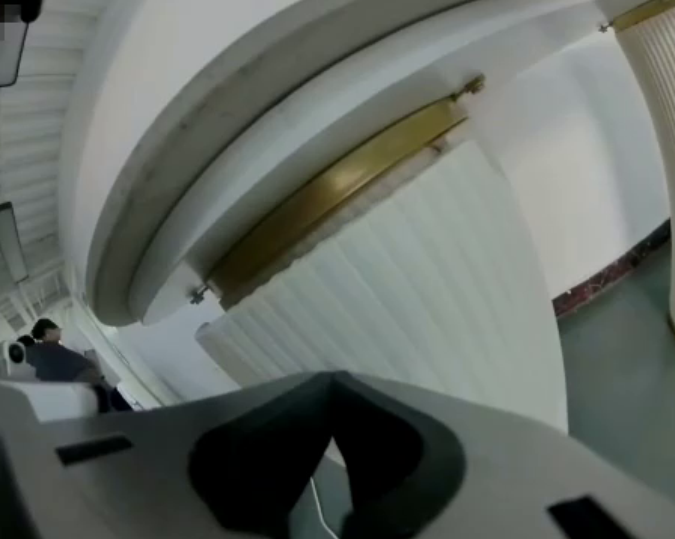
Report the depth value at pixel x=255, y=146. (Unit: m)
0.063 meters
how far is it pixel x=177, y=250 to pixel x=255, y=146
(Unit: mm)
49 millimeters
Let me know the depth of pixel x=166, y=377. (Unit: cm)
178.4 centimeters
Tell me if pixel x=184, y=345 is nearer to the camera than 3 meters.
Yep
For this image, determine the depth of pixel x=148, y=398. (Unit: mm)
2257 millimeters
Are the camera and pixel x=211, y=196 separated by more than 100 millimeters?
Nope
